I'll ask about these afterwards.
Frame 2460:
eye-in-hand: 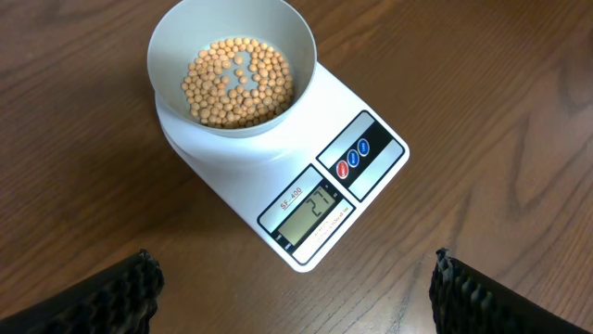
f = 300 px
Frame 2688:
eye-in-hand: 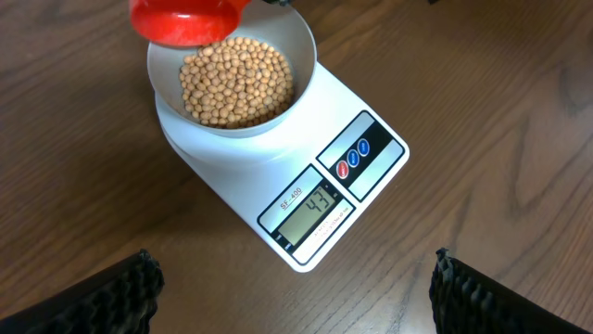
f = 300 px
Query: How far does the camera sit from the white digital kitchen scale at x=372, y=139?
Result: 275mm
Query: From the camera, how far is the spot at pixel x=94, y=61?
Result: 296mm
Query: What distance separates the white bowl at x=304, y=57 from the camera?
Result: 237mm
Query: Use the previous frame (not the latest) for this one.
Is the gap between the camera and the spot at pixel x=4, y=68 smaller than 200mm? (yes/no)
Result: no
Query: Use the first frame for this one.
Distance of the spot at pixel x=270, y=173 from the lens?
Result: 254mm
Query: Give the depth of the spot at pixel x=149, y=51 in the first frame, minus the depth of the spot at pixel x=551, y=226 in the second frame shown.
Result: -79mm
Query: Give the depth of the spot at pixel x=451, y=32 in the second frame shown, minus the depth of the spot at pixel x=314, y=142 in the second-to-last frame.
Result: 75mm
